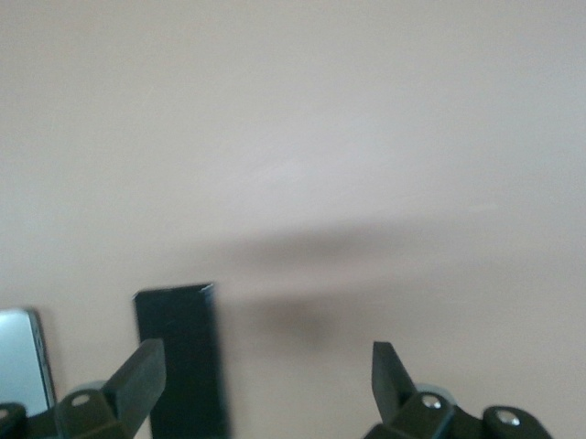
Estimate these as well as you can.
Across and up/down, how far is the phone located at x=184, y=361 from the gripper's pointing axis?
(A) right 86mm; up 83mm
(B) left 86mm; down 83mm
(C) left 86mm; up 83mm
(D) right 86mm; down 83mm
B
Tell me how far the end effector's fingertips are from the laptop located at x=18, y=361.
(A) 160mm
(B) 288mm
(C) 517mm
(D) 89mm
B
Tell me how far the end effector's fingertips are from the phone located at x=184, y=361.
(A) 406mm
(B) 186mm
B
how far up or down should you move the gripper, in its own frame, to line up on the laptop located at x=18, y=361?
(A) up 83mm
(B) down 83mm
B
